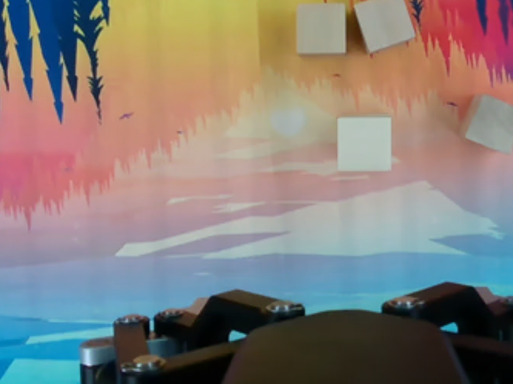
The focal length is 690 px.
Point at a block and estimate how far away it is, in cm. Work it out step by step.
Pixel: (381, 13)
Edges: (360, 29), (408, 13)
Apparent size = √((408 - 360)² + (29 - 13)²) = 51 px
Real size ≈ 3.1 cm
Distance from the camera = focal length × real size / apparent size = 690 × 3.1 / 51 = 41.9 cm
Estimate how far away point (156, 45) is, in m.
0.445
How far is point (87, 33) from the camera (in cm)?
44.4
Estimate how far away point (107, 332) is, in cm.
44.8
